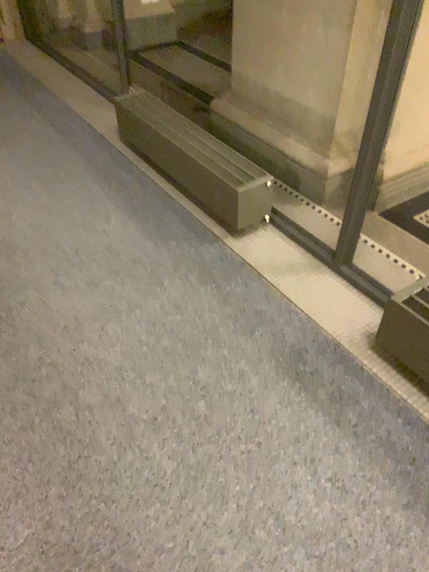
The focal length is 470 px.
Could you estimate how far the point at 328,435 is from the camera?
4.78 feet

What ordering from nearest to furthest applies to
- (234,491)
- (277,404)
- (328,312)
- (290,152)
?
(234,491) < (277,404) < (328,312) < (290,152)

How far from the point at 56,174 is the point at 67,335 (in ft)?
4.00

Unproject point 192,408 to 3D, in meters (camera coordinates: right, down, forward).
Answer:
(-0.07, 0.42, 1.53)

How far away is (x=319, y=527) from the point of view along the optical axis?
1.26 m

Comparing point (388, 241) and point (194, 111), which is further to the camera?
point (194, 111)

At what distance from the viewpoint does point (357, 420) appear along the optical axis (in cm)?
149

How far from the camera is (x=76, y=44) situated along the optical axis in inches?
169

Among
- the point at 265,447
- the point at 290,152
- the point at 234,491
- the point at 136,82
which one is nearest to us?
the point at 234,491

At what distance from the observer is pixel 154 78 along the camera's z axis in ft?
12.1

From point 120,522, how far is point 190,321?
749 mm

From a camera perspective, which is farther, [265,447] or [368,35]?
[368,35]

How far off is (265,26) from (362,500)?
2.19m

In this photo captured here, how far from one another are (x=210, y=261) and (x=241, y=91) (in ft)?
4.08

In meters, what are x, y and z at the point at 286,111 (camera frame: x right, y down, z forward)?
(0.37, -0.87, 2.45)

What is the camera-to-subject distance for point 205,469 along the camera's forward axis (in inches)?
54.3

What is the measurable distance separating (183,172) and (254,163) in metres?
0.53

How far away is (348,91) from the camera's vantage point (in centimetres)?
209

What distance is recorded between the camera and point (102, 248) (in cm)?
214

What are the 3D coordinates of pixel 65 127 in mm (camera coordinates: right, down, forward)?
(-955, -979, 3035)

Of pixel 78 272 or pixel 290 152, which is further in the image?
pixel 290 152

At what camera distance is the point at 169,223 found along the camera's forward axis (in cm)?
227

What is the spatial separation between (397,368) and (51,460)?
3.78 feet
